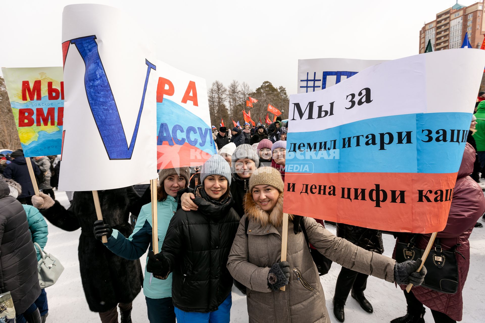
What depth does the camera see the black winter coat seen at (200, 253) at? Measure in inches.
I'd say 51.6in.
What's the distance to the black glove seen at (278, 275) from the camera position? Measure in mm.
Maybe 1163mm.
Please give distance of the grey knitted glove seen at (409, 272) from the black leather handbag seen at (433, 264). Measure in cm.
My estimate is 46.2cm.
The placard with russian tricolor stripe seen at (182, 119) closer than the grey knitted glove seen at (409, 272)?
No
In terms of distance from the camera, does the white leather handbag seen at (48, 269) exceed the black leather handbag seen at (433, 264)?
Yes
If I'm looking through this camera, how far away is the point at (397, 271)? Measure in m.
The depth is 1.119m.
